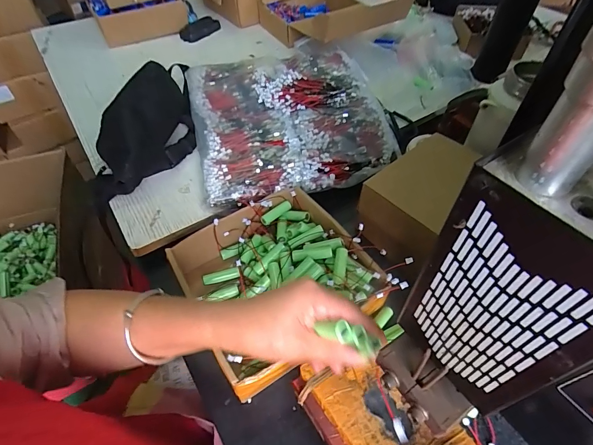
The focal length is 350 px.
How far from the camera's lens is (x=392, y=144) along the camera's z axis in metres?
0.582

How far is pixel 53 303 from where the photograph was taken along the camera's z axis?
31.6 centimetres

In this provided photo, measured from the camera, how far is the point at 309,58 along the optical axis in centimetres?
68.8

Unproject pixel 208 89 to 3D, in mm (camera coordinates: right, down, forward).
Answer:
(-160, -243, 635)

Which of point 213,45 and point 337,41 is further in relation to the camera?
point 213,45

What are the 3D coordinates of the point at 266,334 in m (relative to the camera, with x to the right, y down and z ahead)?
(-0.022, 0.084, 0.260)

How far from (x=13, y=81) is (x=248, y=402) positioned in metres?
1.576

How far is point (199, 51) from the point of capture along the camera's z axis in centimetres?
88.1

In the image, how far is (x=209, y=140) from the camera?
0.541 metres

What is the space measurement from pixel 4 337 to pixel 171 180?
337 mm

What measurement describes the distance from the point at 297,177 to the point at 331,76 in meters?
0.255

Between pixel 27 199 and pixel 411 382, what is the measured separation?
843 mm

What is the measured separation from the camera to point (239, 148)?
1.719ft

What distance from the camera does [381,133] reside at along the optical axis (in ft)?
1.896

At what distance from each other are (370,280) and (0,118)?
65.35 inches

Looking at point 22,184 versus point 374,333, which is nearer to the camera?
point 374,333

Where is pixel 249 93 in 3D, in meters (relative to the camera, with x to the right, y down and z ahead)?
(-0.084, -0.232, 0.626)

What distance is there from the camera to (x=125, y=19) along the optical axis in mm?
831

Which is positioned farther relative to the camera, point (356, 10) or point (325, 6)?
point (325, 6)

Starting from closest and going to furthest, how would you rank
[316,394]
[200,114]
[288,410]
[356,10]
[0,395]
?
[0,395] → [316,394] → [288,410] → [200,114] → [356,10]

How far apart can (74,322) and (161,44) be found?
770 millimetres

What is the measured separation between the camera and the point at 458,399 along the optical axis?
20.7 centimetres

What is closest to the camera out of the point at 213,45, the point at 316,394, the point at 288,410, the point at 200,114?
the point at 316,394
